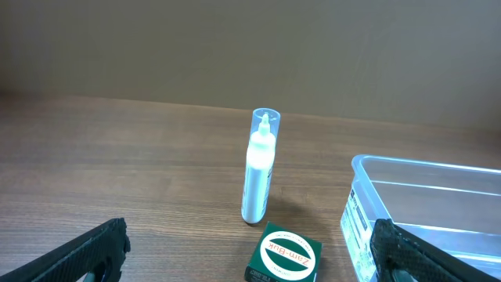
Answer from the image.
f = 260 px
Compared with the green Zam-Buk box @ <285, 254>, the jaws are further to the left in the image.
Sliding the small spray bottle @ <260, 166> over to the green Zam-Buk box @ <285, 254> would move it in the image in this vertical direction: down.
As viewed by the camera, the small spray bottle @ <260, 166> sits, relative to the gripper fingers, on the right.
